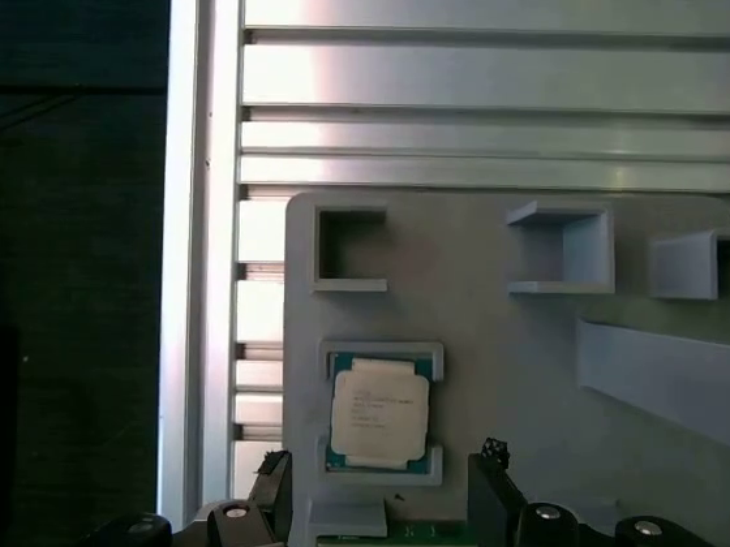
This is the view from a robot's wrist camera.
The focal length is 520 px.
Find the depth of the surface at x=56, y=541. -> 41.9 in
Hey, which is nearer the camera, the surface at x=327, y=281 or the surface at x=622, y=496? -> the surface at x=327, y=281
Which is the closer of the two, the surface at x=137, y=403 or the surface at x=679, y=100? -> the surface at x=679, y=100
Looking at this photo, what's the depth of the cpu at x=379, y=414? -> 9.2 in
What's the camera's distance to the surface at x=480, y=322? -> 9.9 in
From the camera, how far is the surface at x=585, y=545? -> 4.2 in
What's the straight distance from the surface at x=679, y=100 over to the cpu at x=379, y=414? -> 8.5 in
